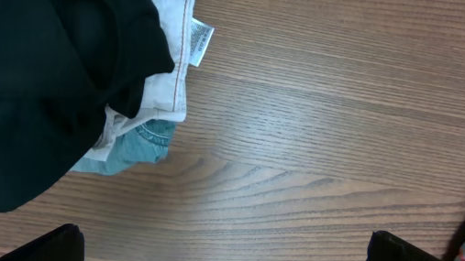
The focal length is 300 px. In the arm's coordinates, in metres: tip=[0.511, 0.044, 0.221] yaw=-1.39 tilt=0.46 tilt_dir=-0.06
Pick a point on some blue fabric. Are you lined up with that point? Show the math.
Blue fabric: pixel (141, 145)
Spot straight below the gripper: (201, 165)
Offset right in the picture: about -0.054 m
Offset up in the picture: about 0.024 m
Picture right, in the arm's axes = (cos(yaw), sin(yaw)) = (cos(-1.39), sin(-1.39)) = (0.180, -0.984)
Picture up, in the arm's axes = (-sin(yaw), cos(yaw)) = (0.984, 0.180)
Move = offset right * picture right + offset up * picture up = -0.054 * (0.180, -0.984) + 0.024 * (0.984, 0.180) = (0.014, 0.057) m
Target = tip + move = (0.511, 0.044) + (0.014, 0.057) = (0.525, 0.101) m
Distance to move = sqrt(0.014^2 + 0.057^2) = 0.059 m
Lined up (within 0.02 m)? 0.059 >= 0.02, so no
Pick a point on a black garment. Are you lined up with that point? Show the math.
Black garment: pixel (49, 43)
Spot straight below the gripper: (201, 165)
Offset right in the picture: about -0.088 m
Offset up in the picture: about 0.083 m
Picture right, in the arm's axes = (cos(yaw), sin(yaw)) = (cos(-1.39), sin(-1.39)) = (0.180, -0.984)
Picture up, in the arm's axes = (-sin(yaw), cos(yaw)) = (0.984, 0.180)
Move = offset right * picture right + offset up * picture up = -0.088 * (0.180, -0.984) + 0.083 * (0.984, 0.180) = (0.066, 0.102) m
Target = tip + move = (0.511, 0.044) + (0.066, 0.102) = (0.577, 0.146) m
Distance to move = sqrt(0.066^2 + 0.102^2) = 0.121 m
Lined up (within 0.02 m)? 0.121 >= 0.02, so no
